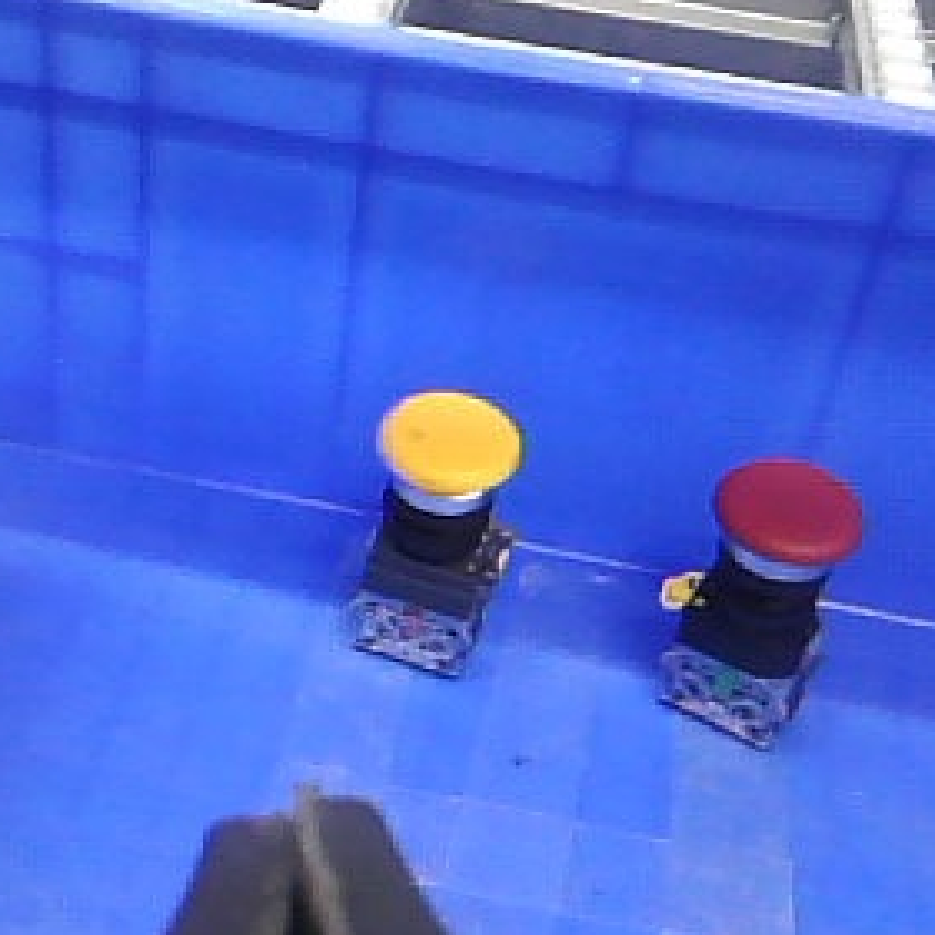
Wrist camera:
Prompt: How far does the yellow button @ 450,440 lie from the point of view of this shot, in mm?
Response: Maybe 421 mm.

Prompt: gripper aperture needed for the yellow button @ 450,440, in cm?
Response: 3.6 cm wide.

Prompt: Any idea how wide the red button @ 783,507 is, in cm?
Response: 3.6 cm

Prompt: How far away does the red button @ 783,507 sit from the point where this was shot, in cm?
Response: Somewhere near 41.2 cm.

